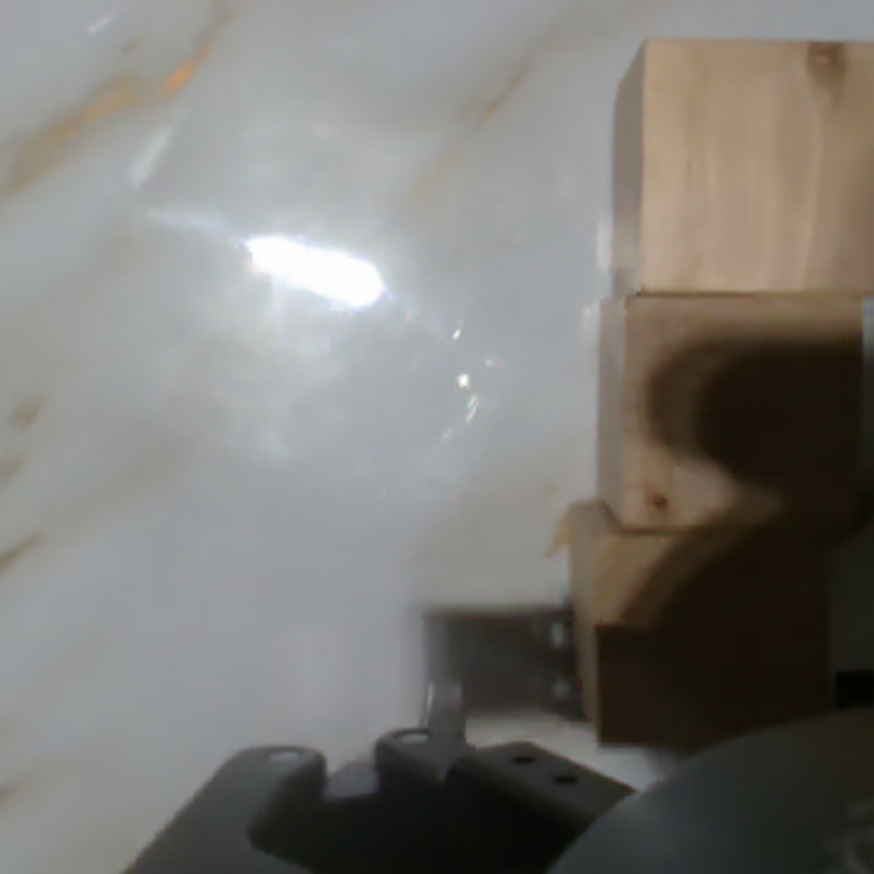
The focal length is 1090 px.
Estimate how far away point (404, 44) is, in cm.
26.2
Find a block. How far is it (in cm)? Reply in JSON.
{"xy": [729, 372], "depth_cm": 22.2}
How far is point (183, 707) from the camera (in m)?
0.285
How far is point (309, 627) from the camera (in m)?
0.281
